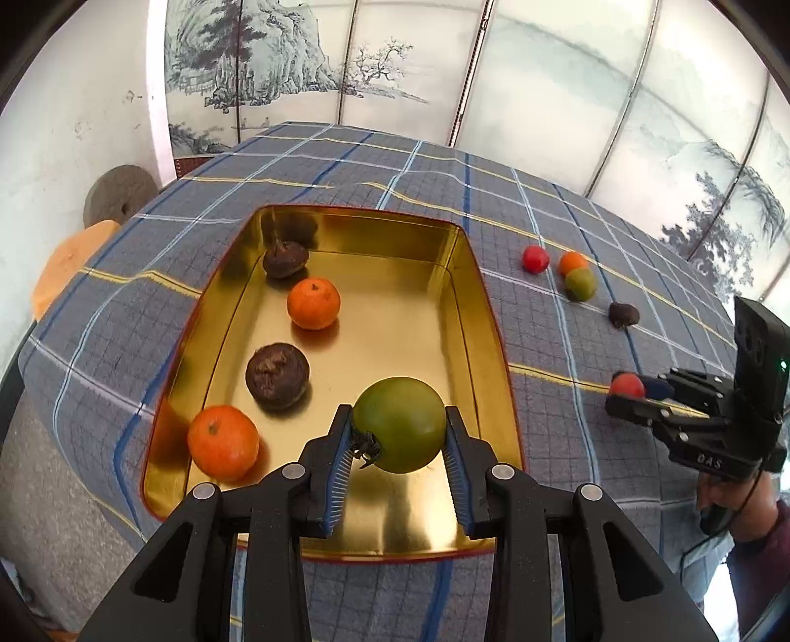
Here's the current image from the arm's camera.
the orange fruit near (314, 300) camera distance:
0.193 m
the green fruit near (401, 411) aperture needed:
0.027 m
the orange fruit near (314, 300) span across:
0.037 m
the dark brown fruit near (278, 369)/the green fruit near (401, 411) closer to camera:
the green fruit
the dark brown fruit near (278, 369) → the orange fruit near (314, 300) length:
0.055 m
